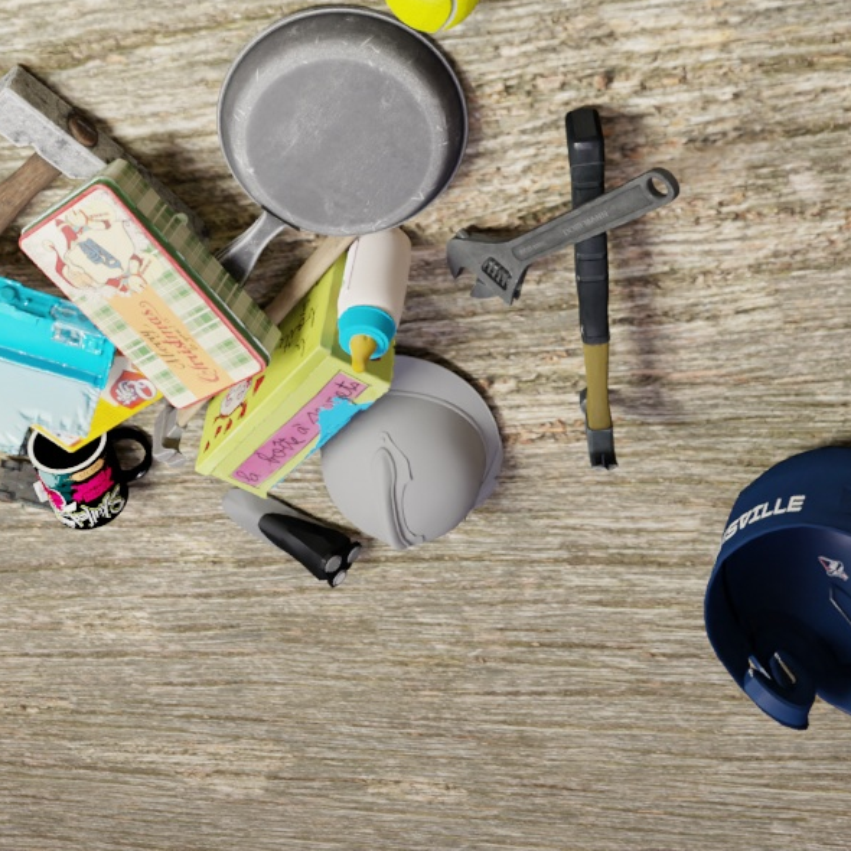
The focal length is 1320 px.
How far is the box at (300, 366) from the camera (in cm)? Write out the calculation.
Endpoints: (342, 294), (194, 464)
True size ≈ 19.7 cm
Size in pixels = √((342 − 194)² + (464 − 294)²) = 225 px
Distance from the camera = focal length × true size / size in pixels = 1320 × 19.7 / 225 = 115.6 cm
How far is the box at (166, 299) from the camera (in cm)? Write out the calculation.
Endpoints: (67, 196), (244, 380)
True size ≈ 20.5 cm
Size in pixels = √((244 − 67)² + (380 − 196)²) = 255 px
Distance from the camera = focal length × true size / size in pixels = 1320 × 20.5 / 255 = 106.1 cm
